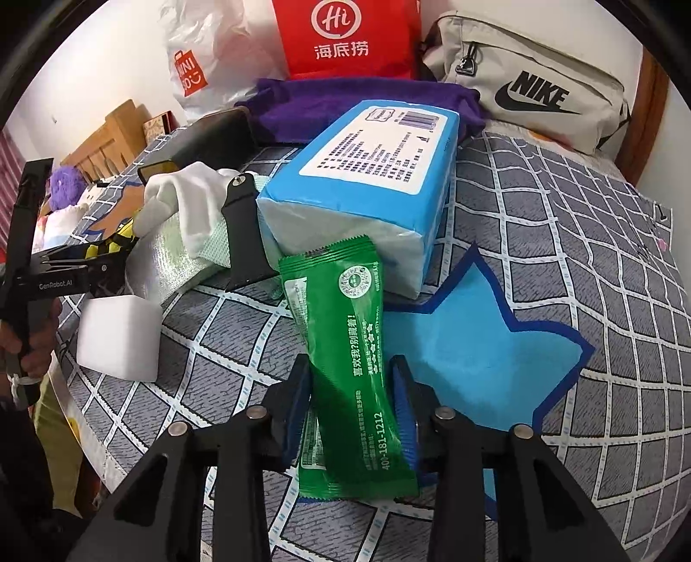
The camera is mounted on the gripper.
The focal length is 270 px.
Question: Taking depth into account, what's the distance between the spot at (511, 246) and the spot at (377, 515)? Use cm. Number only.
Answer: 17.9

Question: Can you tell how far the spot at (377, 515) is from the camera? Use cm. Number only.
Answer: 8.5

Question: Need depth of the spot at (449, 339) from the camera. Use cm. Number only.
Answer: 12.9

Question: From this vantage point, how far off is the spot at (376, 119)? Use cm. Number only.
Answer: 16.0

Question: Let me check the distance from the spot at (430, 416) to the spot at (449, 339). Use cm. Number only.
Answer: 6.4

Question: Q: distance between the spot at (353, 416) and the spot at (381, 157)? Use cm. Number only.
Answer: 12.7

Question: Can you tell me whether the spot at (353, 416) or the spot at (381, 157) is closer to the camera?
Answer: spot at (353, 416)

